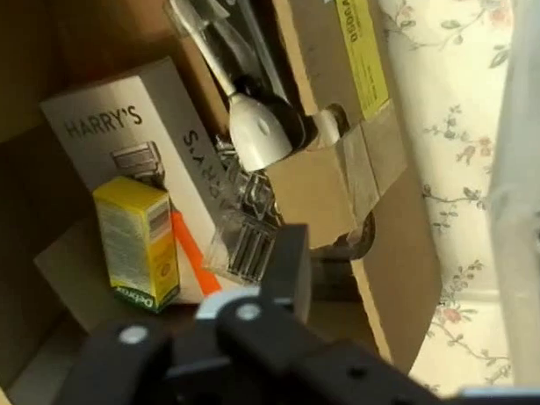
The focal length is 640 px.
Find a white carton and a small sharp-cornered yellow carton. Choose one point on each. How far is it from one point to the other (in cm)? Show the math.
White carton: at (124, 120), depth: about 41.7 cm
Small sharp-cornered yellow carton: at (132, 204), depth: about 41.9 cm
Difference across the image: about 5.4 cm
Depth difference = 41.9 - 41.7 = 0.2 cm
Distance = sqrt(difference across the image^2 + depth difference^2) = sqrt(5.4^2 + 0.2^2) = 5.4 cm
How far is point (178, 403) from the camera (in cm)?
11.1
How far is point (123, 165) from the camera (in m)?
0.434
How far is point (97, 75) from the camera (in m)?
0.463
